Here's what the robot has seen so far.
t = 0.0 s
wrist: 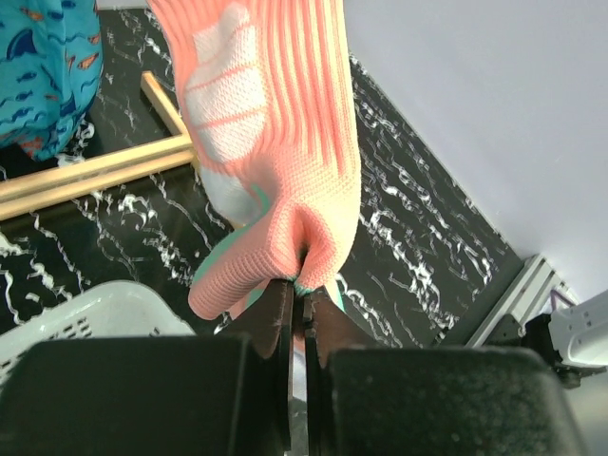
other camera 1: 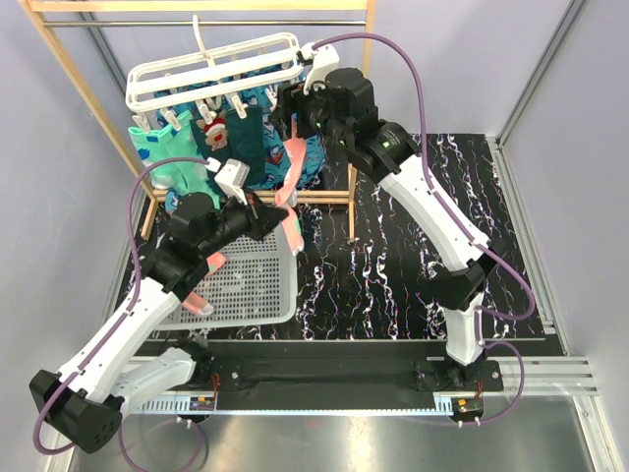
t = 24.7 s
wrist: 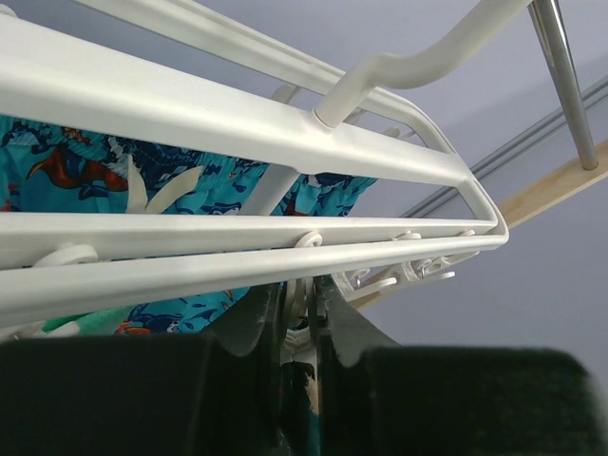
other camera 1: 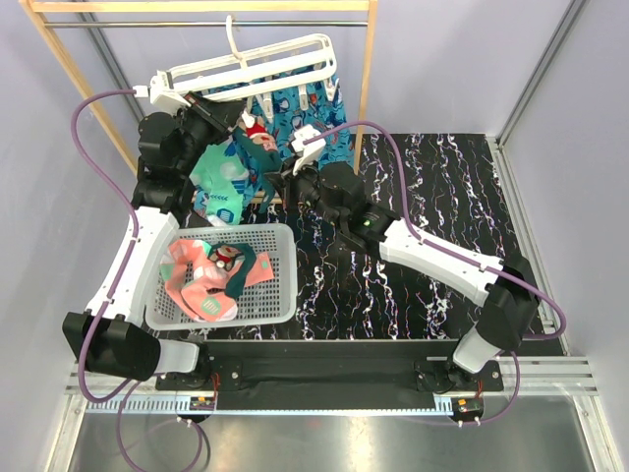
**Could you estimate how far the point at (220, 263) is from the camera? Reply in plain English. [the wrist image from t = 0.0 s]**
It's roughly 0.130 meters from the lens.

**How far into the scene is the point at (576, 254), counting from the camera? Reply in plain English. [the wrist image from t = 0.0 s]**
Estimated at 0.726 meters.

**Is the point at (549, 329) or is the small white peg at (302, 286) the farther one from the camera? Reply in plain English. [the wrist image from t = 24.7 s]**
Farther: the point at (549, 329)

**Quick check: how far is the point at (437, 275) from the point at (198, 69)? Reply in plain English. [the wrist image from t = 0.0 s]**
roughly 0.558 meters

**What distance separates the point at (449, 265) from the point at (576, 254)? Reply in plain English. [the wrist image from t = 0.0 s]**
0.302 meters

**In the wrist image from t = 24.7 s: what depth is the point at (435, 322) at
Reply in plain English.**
The depth is 0.887 meters.

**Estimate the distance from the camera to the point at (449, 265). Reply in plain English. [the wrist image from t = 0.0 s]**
The depth is 0.636 meters.

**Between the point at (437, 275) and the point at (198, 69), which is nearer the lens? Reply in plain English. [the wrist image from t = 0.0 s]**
I'd say the point at (198, 69).

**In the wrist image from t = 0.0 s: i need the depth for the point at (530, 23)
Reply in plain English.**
The camera is 0.628 meters from the point at (530, 23).

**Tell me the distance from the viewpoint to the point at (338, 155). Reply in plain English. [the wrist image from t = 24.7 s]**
I'd estimate 0.160 meters.

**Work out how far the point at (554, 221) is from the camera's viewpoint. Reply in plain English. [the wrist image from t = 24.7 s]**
I'd estimate 0.764 meters.

